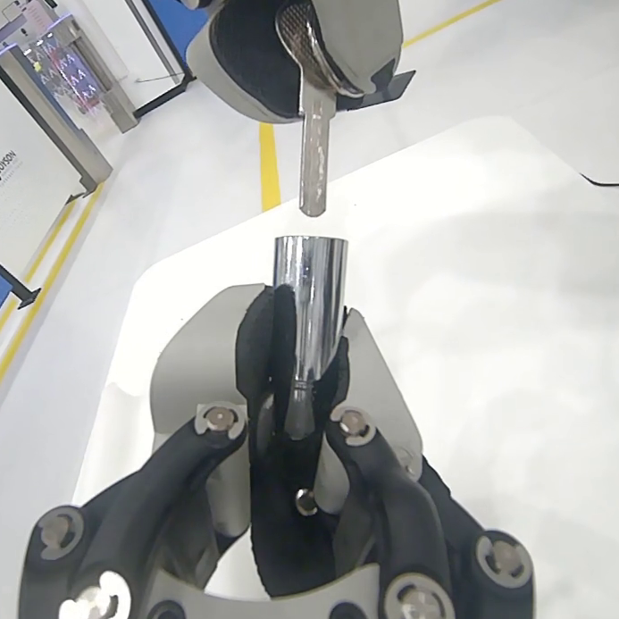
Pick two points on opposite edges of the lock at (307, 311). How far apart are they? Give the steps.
Physical size: about 3.9 cm
Edges: (304, 380), (312, 235)
Apparent size = sqrt((312 - 304)^2 + (380 - 235)^2) = 145 px
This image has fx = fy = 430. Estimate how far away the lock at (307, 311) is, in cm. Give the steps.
Depth = focal length * physical size / apparent size = 430 * 3.9 / 145 = 11.6 cm
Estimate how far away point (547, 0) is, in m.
2.115
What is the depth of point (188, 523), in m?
0.082
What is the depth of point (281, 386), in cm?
11.7
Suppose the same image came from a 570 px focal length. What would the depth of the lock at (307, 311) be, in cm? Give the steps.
Depth = focal length * physical size / apparent size = 570 * 3.9 / 145 = 15.3 cm
